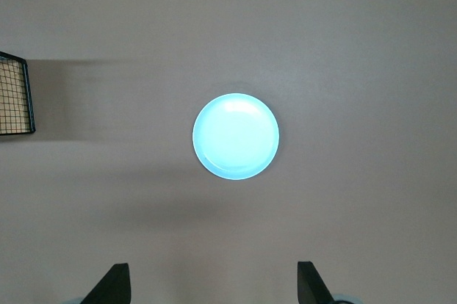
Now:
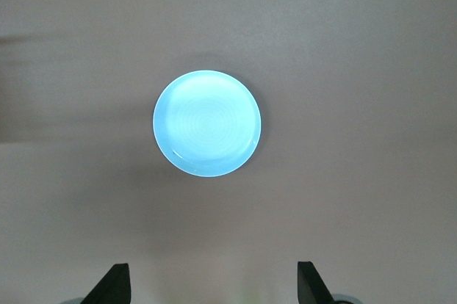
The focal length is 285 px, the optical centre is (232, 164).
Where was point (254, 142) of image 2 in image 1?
[272, 155]
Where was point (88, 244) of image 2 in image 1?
[120, 235]
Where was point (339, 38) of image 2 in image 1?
[341, 78]
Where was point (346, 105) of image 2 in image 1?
[346, 129]
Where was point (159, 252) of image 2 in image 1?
[181, 248]
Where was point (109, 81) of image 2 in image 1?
[162, 97]
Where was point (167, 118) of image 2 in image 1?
[203, 129]
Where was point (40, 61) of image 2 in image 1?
[112, 78]
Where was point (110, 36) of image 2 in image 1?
[168, 64]
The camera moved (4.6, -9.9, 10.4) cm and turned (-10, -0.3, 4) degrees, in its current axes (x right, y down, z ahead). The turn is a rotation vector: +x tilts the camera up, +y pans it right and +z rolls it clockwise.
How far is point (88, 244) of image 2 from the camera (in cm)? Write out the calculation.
Same point in image 1: (120, 235)
Lens distortion: small
With the camera's turn undone = (120, 235) rotated by (10, 0.3, -4) degrees = (128, 191)
Parallax in y = 191 - 244 = -53 px
Pixels from centre = 191 - 164 = 27 px
Depth = (focal length × move down - pixels from centre × move ahead) / parallax = (285 × (-9.9) - 27 × 10.4) / (-53) = (-2821.5 - 280.8) / (-53) = -3102.3 / (-53) = 58.5 cm
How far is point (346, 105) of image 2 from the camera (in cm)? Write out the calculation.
Same point in image 1: (346, 129)
Lens distortion: small
With the camera's turn undone = (346, 129) rotated by (10, 0.3, -4) degrees = (348, 68)
Parallax in y = 68 - 105 = -37 px
Pixels from centre = 68 - 164 = -96 px
Depth = (focal length × move down - pixels from centre × move ahead) / parallax = (285 × (-9.9) - (-96) × 10.4) / (-37) = (-2821.5 - (-998.4)) / (-37) = -1823.1 / (-37) = 49.3 cm
